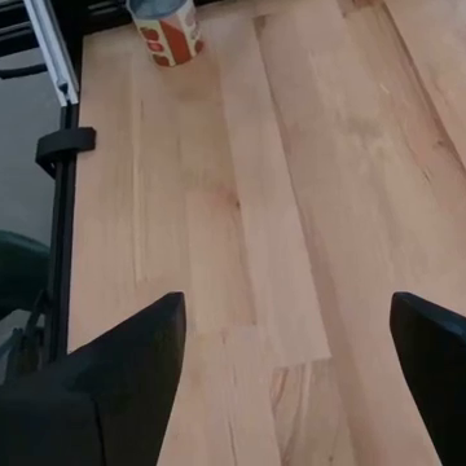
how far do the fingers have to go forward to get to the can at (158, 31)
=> Around 36.4 centimetres.
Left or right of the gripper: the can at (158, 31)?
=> Left.
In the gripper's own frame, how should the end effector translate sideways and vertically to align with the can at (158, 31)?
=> Left: 10.7 centimetres, then up: 10.0 centimetres.
